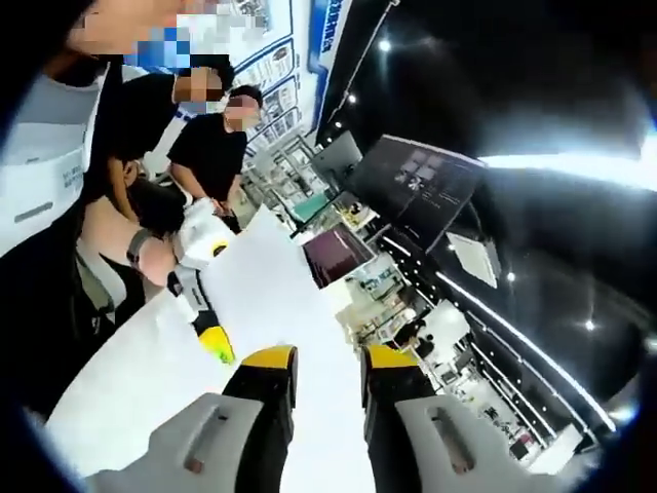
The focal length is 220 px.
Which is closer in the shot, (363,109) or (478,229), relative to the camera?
(478,229)

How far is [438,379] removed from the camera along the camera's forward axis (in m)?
2.630

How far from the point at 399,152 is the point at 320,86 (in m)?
2.945

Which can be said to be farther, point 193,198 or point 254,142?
point 254,142

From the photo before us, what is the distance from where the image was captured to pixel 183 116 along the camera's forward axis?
1275 mm

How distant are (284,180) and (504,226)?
14.348 feet

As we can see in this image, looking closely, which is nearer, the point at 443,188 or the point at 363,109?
the point at 443,188

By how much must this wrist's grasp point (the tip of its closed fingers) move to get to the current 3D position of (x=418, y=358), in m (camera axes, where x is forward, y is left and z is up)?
(2.317, -1.178, -1.404)

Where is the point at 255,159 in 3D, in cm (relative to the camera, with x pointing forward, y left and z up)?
(398.5, 150.6, 183.1)

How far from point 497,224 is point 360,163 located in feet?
8.209

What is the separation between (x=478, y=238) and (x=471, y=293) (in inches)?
88.34

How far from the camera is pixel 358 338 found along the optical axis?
13.694 feet

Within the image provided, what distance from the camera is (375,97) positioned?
9.011 ft

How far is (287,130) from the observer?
150.65 inches

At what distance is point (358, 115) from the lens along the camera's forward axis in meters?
3.585

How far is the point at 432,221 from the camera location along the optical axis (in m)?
0.589

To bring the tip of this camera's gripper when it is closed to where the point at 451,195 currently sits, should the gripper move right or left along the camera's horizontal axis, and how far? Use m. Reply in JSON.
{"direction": "right", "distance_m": 0.356}

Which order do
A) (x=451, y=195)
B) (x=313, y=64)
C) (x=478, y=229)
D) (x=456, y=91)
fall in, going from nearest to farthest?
(x=451, y=195) < (x=456, y=91) < (x=313, y=64) < (x=478, y=229)

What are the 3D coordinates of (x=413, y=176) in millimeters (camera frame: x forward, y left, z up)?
(711, -305, 265)

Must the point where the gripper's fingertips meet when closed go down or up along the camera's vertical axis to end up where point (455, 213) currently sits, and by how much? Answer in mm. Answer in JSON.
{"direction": "up", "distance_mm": 158}

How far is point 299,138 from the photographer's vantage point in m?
4.771

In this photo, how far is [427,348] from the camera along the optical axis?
2744mm

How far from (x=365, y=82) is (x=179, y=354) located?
3711mm

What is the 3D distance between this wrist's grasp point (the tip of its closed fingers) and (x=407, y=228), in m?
0.594

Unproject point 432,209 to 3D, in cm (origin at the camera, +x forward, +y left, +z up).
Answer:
(60.2, -31.8, 12.3)

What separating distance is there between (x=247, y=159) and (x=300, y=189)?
152.9 cm

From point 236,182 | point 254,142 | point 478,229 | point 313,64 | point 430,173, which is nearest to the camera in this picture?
point 430,173
